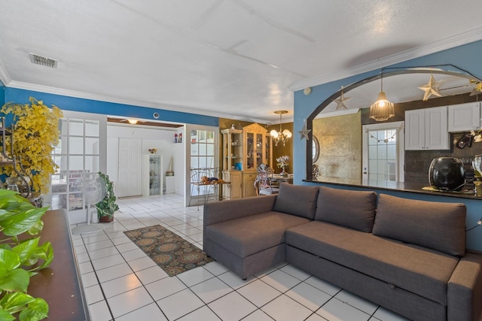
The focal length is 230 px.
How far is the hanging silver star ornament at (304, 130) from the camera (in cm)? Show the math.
Edges: (306, 120), (300, 139)
Actual size ~ 32.6 cm
Size in pixels = sqrt((306 - 300)**2 + (139 - 120)**2) = 20 px
Depth = focal length * actual size / size in pixels = 230 * 32.6 / 20 = 374.9 cm
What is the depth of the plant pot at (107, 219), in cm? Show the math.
Edges: (98, 219), (113, 219)
Actual size ~ 28.0 cm
Size in pixels = 113 - 98 = 15 px
Depth = focal length * actual size / size in pixels = 230 * 28.0 / 15 = 429.3 cm
